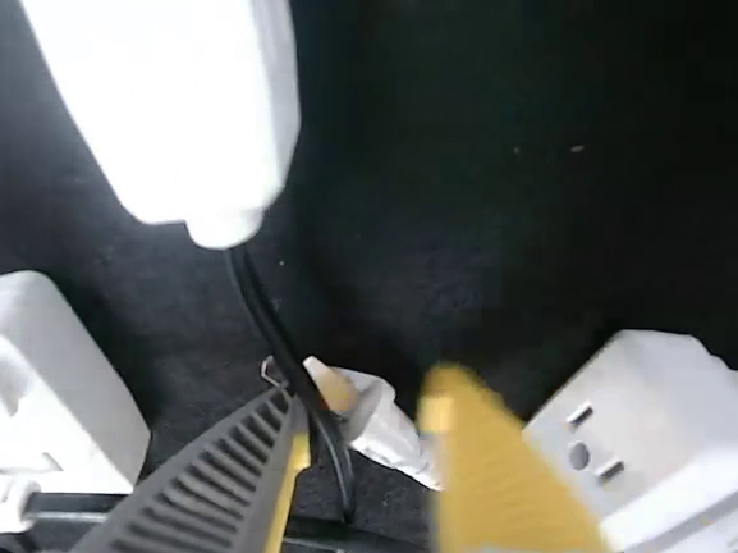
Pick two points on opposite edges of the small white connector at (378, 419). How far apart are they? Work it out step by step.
True span ≈ 1.3 cm
Edges: (347, 440), (397, 407)
Span in the image = √((397 - 347)² + (440 - 407)²) = 60 px
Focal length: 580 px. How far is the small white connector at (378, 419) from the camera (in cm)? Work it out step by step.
Distance from the camera = focal length · true span / span in the image = 580 · 1.3 / 60 = 12.6 cm
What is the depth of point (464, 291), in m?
0.109
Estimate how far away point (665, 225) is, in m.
0.102
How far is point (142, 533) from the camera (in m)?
0.084
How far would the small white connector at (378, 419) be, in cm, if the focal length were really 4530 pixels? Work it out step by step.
Distance from the camera = focal length · true span / span in the image = 4530 · 1.3 / 60 = 98.2 cm
